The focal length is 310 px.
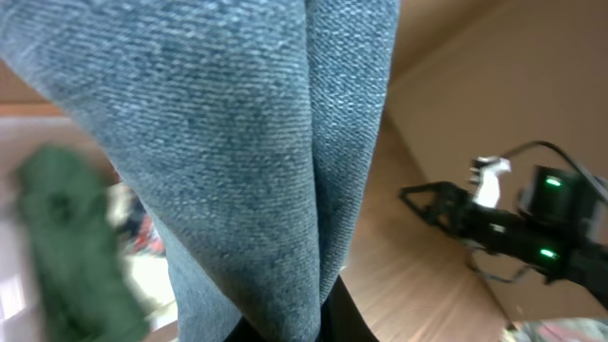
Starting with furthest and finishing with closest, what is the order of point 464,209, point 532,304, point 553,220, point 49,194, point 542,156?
point 532,304 → point 542,156 → point 464,209 → point 553,220 → point 49,194

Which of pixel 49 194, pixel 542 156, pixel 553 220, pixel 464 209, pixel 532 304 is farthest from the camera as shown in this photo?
pixel 532 304

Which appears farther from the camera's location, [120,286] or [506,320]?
[506,320]

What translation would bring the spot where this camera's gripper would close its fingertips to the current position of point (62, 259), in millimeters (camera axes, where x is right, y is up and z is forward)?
(-242, -54, 211)

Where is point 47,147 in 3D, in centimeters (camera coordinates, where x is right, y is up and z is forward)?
(-28.6, 2.7, 33.9)

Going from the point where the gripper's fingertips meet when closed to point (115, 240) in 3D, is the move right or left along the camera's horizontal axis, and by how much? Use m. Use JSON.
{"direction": "left", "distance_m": 0.209}

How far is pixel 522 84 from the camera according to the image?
2.414 ft

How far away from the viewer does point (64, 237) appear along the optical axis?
1.031 ft

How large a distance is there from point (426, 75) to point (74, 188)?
875 millimetres

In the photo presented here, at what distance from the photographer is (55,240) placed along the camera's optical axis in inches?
12.16

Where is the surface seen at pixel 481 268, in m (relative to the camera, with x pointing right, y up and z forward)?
(0.506, -0.276, 0.878)

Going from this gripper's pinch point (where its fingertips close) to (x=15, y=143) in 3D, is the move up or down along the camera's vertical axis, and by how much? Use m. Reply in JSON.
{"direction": "up", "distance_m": 0.063}

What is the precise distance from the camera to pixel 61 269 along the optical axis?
0.991ft

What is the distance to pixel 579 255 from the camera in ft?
1.103

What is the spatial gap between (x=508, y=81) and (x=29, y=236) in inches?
37.17

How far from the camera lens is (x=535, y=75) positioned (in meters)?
0.717

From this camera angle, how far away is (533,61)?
715 millimetres

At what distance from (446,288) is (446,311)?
0.059 m

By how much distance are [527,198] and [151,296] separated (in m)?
0.464

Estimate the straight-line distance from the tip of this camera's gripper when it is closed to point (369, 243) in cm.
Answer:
61.6

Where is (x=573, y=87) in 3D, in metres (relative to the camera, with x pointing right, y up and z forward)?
(0.593, 0.186, 0.674)

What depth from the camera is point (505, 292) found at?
2.777ft

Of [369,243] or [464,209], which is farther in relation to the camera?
[369,243]

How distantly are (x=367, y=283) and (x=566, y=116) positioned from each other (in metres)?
0.588

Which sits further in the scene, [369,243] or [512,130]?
[512,130]

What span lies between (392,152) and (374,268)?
1.238 feet

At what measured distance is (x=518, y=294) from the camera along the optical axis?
828 mm
